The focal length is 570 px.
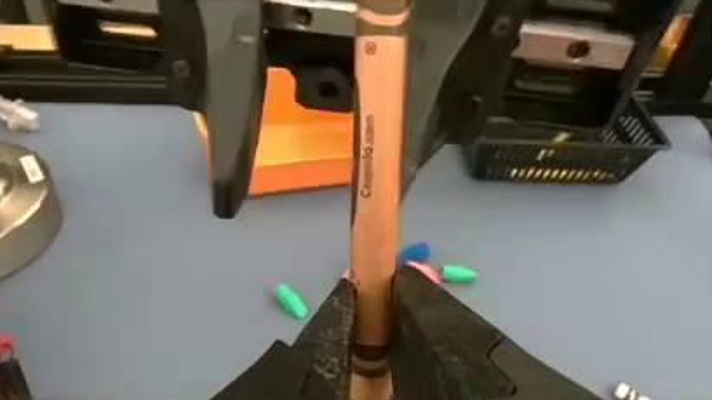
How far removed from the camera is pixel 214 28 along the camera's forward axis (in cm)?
13.6

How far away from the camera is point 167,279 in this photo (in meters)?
0.362

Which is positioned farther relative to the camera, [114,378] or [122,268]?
[122,268]

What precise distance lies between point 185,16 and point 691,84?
57.4cm

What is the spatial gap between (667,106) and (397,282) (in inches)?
23.37

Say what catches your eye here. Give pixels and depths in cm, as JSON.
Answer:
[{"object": "brown-orange crayon", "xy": [378, 141], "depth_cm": 9.6}]

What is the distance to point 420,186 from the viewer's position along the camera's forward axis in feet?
1.532

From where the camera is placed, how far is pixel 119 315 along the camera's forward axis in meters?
0.333

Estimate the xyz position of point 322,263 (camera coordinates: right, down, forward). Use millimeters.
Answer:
(-24, 44, 389)

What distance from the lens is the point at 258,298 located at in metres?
0.359

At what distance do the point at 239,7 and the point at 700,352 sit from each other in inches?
14.32

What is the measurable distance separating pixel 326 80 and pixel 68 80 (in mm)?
424

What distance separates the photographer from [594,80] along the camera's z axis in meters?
0.185

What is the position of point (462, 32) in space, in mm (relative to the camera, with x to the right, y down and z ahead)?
(26, -42, 144)

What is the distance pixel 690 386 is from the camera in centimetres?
34.9

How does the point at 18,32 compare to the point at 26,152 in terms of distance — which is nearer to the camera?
the point at 26,152

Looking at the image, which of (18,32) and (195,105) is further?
(18,32)

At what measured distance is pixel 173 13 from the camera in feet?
0.502
